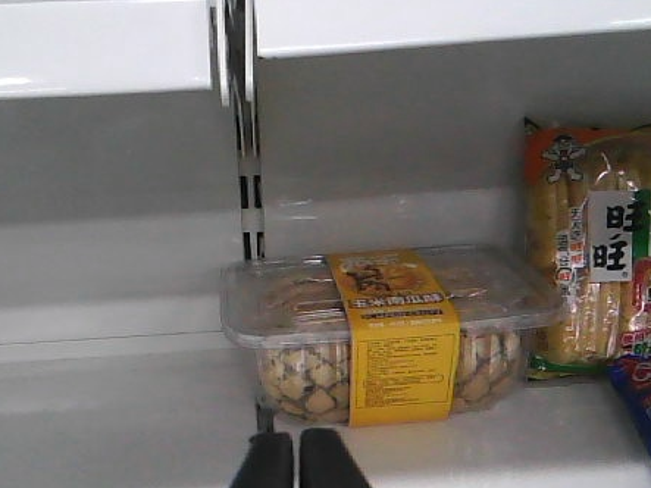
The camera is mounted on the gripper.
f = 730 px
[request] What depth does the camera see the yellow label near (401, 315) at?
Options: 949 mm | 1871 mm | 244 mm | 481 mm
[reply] 481 mm
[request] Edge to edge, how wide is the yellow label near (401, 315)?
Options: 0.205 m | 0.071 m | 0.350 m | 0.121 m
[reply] 0.071 m
